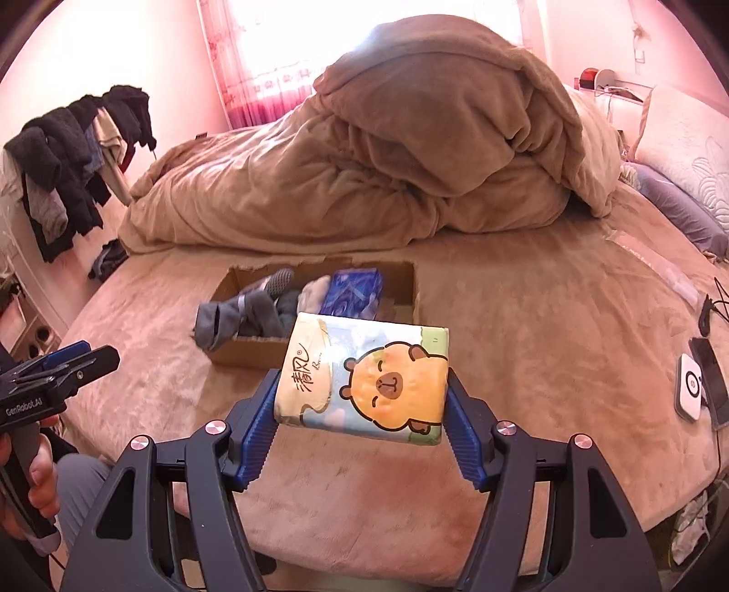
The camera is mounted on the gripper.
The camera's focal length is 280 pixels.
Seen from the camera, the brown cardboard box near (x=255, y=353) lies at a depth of twenty-eight centimetres.
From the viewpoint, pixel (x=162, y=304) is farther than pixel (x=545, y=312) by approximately fourteen centimetres.
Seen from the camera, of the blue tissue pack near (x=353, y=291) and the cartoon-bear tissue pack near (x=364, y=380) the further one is the blue tissue pack.
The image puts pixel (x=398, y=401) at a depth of nine centimetres.
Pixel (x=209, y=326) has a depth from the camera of twenty-five centimetres.
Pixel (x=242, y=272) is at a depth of thirty-six centimetres.
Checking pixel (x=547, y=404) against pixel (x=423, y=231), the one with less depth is pixel (x=547, y=404).
